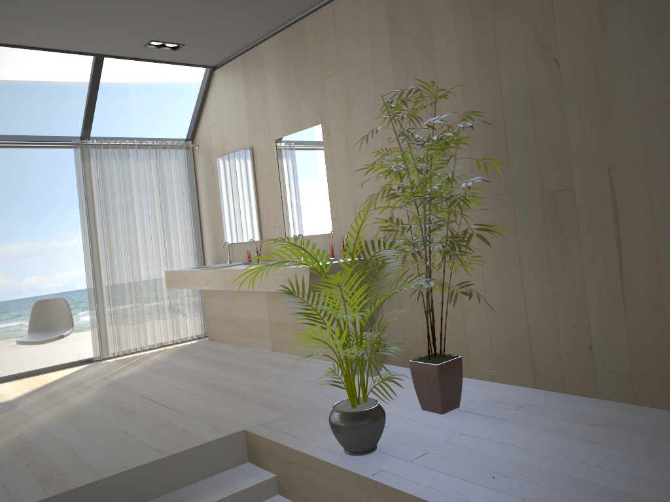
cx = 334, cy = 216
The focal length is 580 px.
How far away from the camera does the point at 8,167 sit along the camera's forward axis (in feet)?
46.5

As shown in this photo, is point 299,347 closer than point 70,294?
Yes

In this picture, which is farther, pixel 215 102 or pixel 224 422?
pixel 215 102

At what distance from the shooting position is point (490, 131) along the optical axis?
11.0ft

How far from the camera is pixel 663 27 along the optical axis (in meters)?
2.62

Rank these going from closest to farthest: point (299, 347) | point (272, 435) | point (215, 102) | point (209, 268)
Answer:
point (272, 435)
point (299, 347)
point (209, 268)
point (215, 102)

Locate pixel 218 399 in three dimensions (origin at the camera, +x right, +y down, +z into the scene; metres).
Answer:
(-0.75, 1.18, 3.73)

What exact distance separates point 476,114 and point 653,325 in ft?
4.30

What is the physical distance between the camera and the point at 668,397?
271 centimetres

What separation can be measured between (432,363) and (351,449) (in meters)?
0.67

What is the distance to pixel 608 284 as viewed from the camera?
2897 millimetres

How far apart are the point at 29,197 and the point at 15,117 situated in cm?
199

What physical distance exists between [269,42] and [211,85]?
43.5 inches

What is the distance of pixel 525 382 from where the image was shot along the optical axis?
330 cm

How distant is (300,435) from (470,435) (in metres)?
0.83

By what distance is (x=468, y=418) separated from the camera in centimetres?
288

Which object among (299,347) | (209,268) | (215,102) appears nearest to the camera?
(299,347)

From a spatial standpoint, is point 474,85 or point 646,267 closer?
point 646,267

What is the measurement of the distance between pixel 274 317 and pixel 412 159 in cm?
235

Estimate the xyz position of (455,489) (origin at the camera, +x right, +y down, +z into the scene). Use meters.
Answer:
(0.45, 1.02, 2.15)

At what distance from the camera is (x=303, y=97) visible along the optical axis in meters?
4.71

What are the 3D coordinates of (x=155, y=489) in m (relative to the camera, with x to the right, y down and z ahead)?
(-0.85, 1.30, 2.75)

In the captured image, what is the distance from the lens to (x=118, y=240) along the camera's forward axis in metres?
5.58
